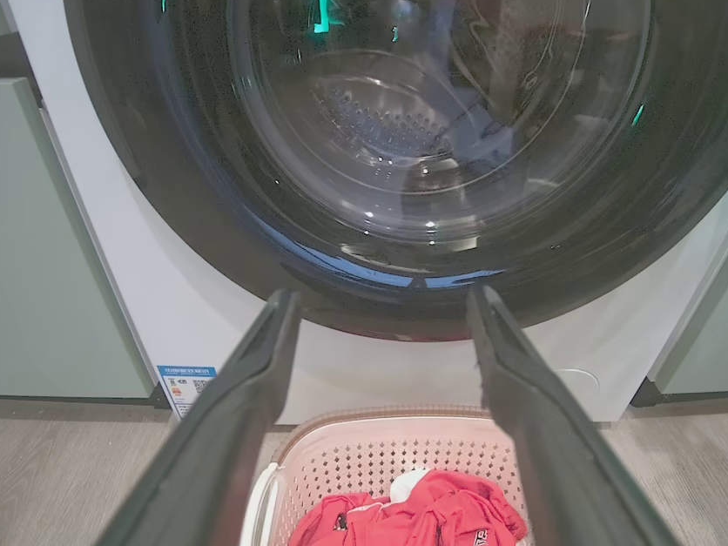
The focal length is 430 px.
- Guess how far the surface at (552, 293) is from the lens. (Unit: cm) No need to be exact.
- Looks like 38 centimetres.
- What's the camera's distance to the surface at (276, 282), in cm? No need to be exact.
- 39 centimetres or so.
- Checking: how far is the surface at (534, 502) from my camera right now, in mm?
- About 67 millimetres from the camera.
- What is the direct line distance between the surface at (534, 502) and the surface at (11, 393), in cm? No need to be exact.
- 72 centimetres
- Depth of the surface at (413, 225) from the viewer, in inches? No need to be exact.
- I'd estimate 16 inches.
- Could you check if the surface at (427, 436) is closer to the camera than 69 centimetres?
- Yes
